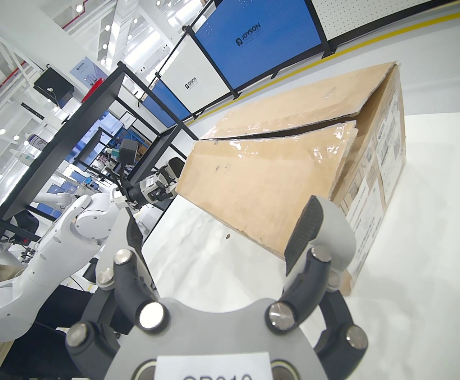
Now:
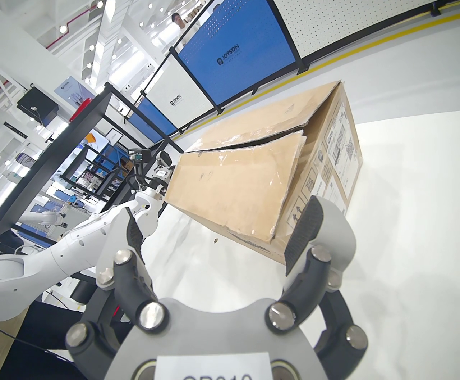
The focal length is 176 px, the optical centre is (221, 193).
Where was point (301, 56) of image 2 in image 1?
[327, 38]
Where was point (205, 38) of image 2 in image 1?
[224, 16]
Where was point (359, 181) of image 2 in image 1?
[399, 184]
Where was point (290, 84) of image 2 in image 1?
[314, 68]
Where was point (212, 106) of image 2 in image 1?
[228, 90]
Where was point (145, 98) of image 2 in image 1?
[159, 80]
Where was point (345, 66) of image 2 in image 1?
[376, 51]
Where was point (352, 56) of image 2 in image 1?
[384, 40]
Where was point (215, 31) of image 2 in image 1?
[234, 9]
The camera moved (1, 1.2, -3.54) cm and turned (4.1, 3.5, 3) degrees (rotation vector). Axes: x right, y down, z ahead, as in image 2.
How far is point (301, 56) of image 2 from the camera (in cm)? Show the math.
Match in image 1: (327, 38)
Lens distortion: too large to triangulate
Depth by eye ≈ 184.9 cm
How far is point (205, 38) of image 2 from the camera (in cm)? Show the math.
Match in image 1: (224, 16)
Lens distortion: too large to triangulate
Depth by eye ≈ 207.5 cm
